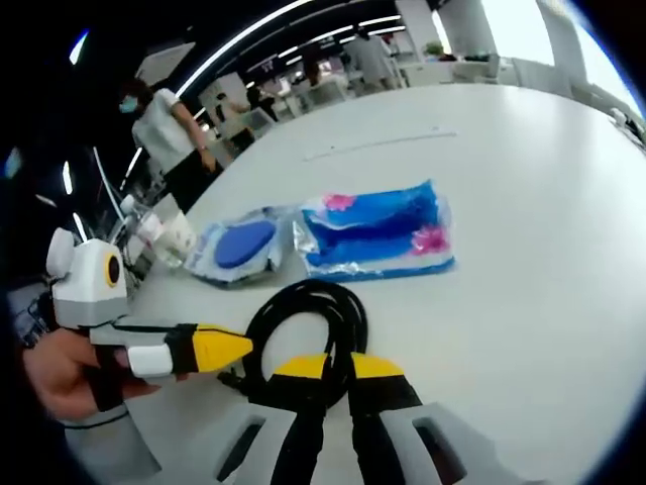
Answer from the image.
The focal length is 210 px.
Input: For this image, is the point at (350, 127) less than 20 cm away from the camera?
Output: No
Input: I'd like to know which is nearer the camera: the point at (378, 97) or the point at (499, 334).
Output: point at (499, 334)
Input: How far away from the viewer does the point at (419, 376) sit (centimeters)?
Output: 10.7
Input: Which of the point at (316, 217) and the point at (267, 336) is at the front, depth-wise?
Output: point at (267, 336)
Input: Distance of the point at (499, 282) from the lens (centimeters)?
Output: 11.9
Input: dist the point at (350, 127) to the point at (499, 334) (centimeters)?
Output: 48.9
